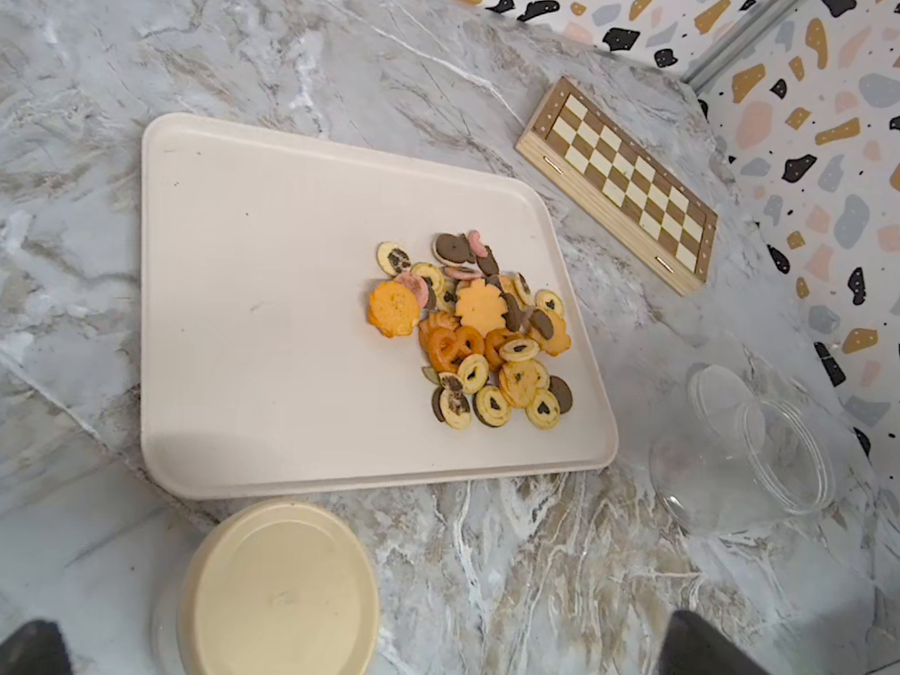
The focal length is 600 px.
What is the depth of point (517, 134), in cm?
63.7
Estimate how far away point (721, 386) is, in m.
0.60
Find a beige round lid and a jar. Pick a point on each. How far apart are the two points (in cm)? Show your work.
Beige round lid: at (279, 590), depth ≈ 24.0 cm
Jar: at (742, 469), depth ≈ 56.5 cm
Gap in the image plane ≈ 39.2 cm
Depth gap = 56.5 - 24.0 = 32.5 cm
Distance = √(gap in the image plane² + depth gap²) = √(39.2² + 32.5²) = 50.9 cm
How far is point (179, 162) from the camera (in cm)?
43.3
